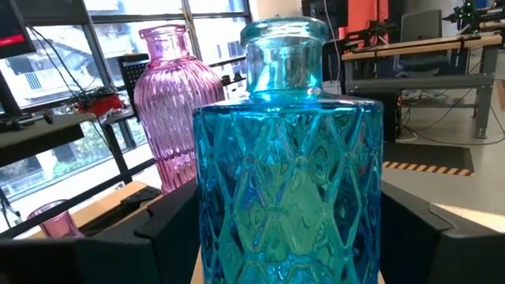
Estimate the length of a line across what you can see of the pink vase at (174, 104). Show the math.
Physical size ≈ 5.9 cm
Edge pixels: (139, 116), (222, 90)
Size in pixels = sqrt((222 - 139)^2 + (116 - 90)^2) = 87 px
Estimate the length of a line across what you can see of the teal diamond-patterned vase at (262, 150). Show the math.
Physical size ≈ 5.8 cm
Edge pixels: (196, 150), (382, 150)
Size in pixels = 382 - 196 = 186 px
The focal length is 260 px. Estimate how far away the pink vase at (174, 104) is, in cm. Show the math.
Depth = focal length * physical size / size in pixels = 260 * 5.9 / 87 = 17.6 cm
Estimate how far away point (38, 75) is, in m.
2.612
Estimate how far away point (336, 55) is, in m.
2.973
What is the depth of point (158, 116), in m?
0.164
